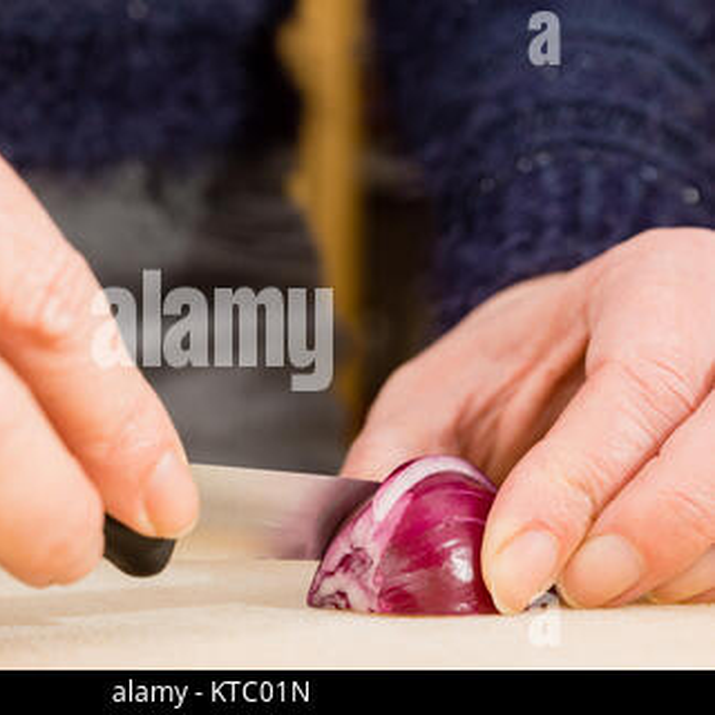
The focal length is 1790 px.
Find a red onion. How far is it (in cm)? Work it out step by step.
Position in the image: (412, 544)
Endpoints: (318, 606), (492, 485)
Apparent span = sqrt((492 - 318)^2 + (606 - 485)^2) = 212 px
True span ≈ 4.0 cm
Depth = focal length * true span / apparent span = 1790 * 4.0 / 212 = 33.8 cm
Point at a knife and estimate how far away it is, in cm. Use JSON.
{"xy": [215, 535], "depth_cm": 35.0}
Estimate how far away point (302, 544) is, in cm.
35.9
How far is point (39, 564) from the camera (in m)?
0.300
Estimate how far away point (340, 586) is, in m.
0.341
